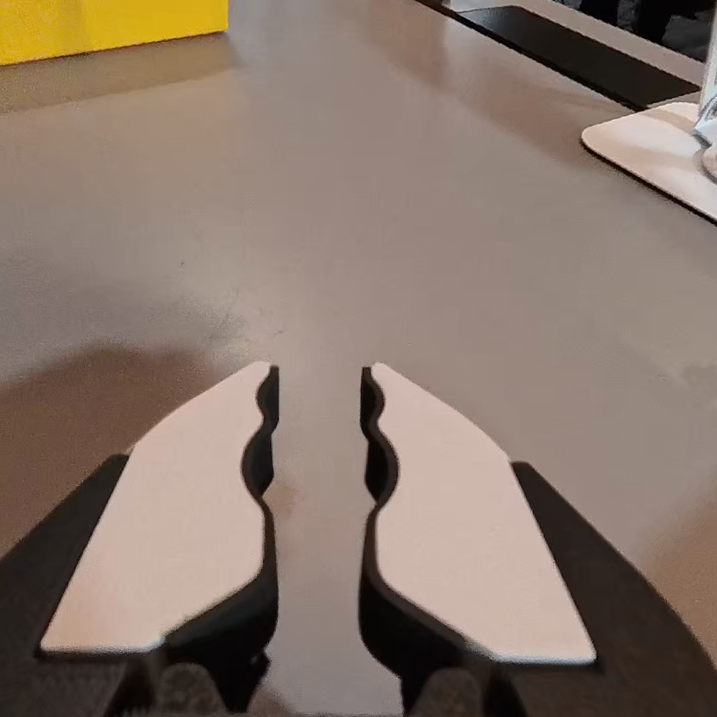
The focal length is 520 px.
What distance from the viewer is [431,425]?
10.6 cm

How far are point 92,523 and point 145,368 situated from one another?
162 mm

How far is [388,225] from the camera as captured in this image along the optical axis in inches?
13.00

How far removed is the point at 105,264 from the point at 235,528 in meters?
0.239

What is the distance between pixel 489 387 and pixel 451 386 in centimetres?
1.8

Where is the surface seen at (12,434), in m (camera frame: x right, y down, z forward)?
(-0.138, 0.031, 0.196)

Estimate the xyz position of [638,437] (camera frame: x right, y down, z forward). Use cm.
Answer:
(12.2, 3.7, 23.8)

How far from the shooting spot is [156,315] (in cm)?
25.1

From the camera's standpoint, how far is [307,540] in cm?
18.4

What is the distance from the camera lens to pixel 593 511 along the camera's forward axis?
20.9 centimetres

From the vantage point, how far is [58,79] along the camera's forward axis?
412 mm

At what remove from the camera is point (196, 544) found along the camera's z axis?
2.91 inches

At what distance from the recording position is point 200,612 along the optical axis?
6.4cm

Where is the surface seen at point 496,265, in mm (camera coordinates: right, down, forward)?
(77, -50, 314)

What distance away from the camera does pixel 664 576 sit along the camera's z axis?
0.636 feet
